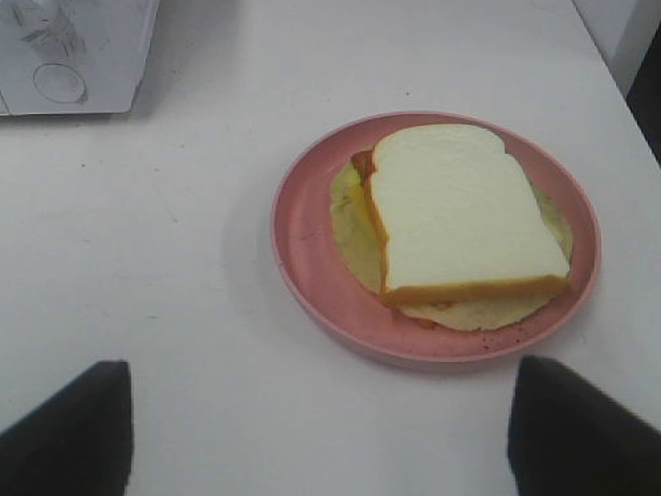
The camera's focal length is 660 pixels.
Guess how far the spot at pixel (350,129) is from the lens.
48.0 cm.
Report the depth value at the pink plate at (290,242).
44.1 cm.
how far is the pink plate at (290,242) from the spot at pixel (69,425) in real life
35.0 cm.
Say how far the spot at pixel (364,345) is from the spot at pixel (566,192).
18.5 cm.
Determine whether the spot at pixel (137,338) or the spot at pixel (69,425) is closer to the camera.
The spot at pixel (69,425).
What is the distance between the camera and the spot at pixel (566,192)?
45.0 cm.
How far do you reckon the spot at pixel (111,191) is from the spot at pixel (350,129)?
18.0 cm.
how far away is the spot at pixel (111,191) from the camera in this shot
48.0 cm.
